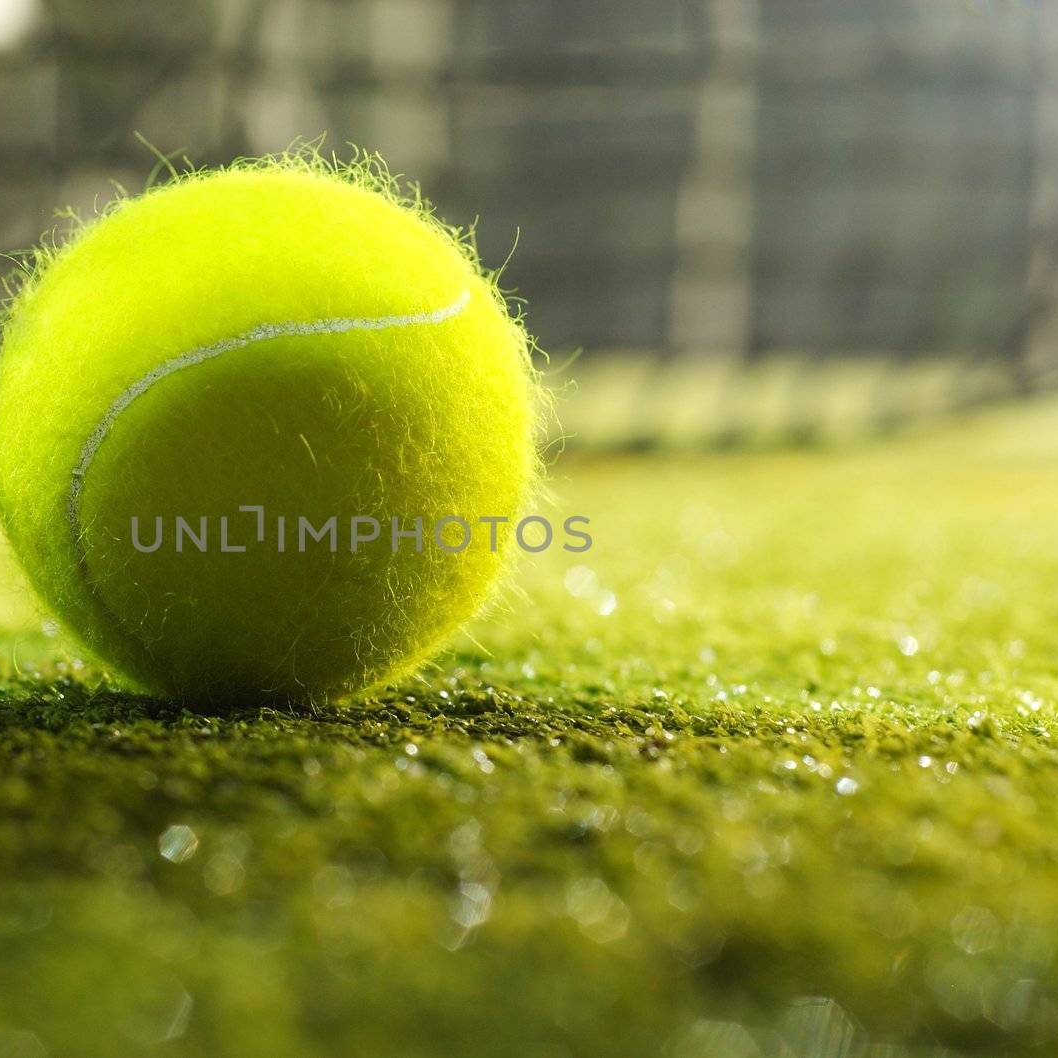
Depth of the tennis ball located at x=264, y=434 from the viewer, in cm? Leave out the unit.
24.2

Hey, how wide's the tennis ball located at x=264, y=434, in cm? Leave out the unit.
6.6

